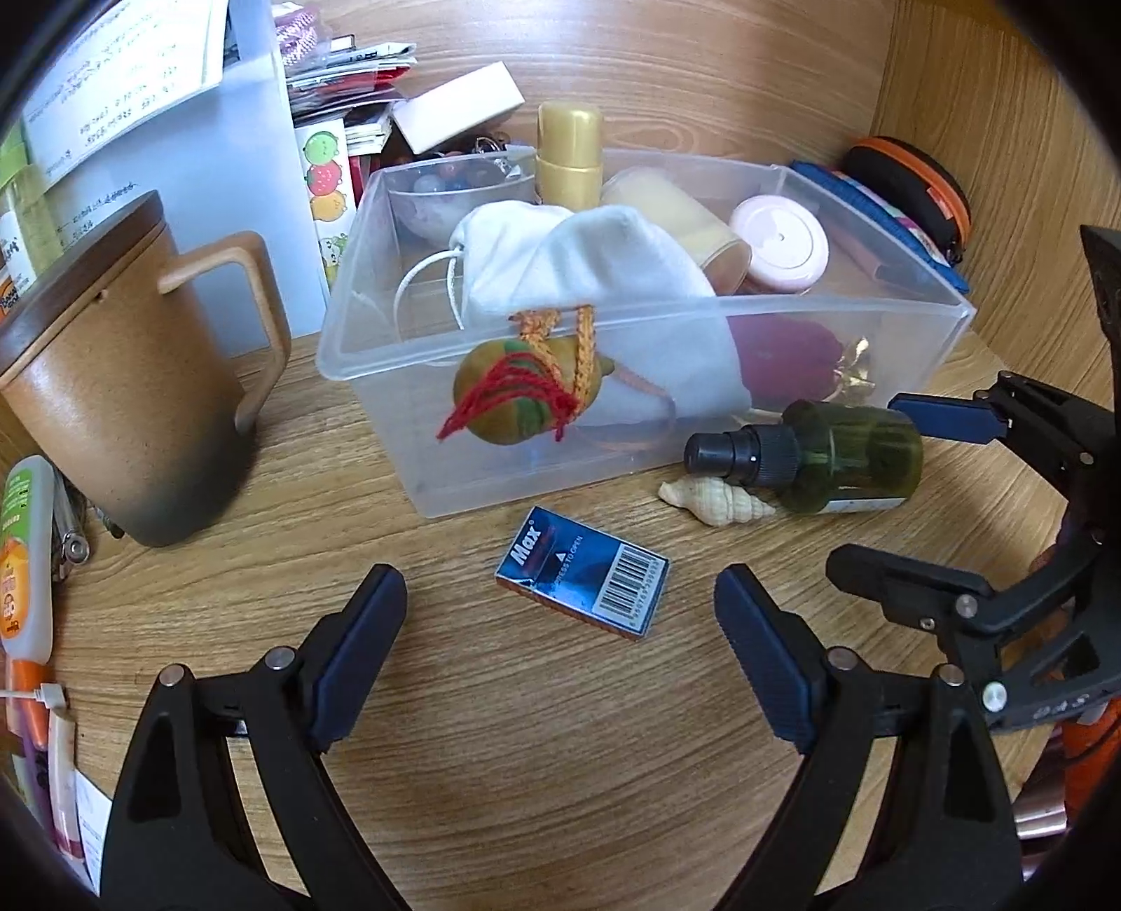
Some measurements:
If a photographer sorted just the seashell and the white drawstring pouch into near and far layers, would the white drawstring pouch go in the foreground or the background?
the foreground

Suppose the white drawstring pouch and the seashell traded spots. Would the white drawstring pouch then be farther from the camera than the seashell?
yes

